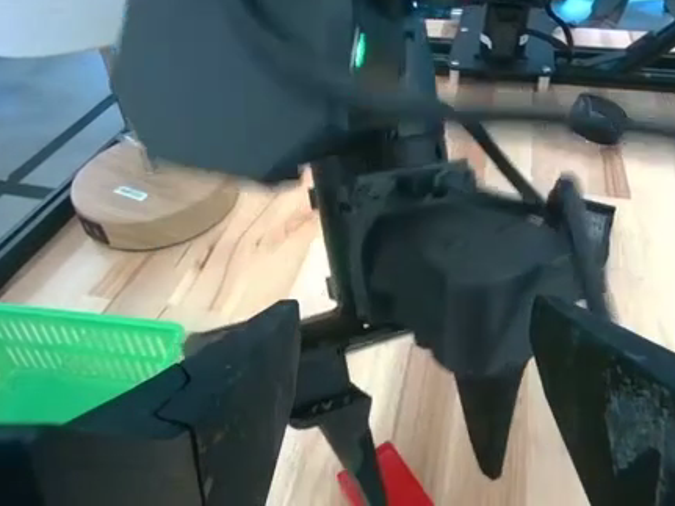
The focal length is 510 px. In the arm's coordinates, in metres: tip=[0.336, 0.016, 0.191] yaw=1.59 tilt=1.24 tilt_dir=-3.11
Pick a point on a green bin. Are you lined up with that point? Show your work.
Green bin: at (13, 364)
Spot straight below the gripper: below the image
Gap right in the image ≈ -0.258 m
Gap up in the image ≈ 0.127 m
Image right, in the arm's axes = (cos(yaw), sin(yaw)) = (cos(1.59), sin(1.59)) = (-0.019, 1.000)
Image up, in the arm's axes = (-sin(yaw), cos(yaw)) = (-1.000, -0.019)
Move = gap right · image right + gap up · image up = -0.258 · (-0.019, 1.000) + 0.127 · (-1.000, -0.019) = (-0.122, -0.260) m
Goal = tip + move = (0.336, 0.016) + (-0.122, -0.260) = (0.214, -0.244) m
Length of the move = √((-0.122)² + (-0.260)²) = 0.287 m
Lined up (within 0.02 m)? 0.287 ≥ 0.02, so no
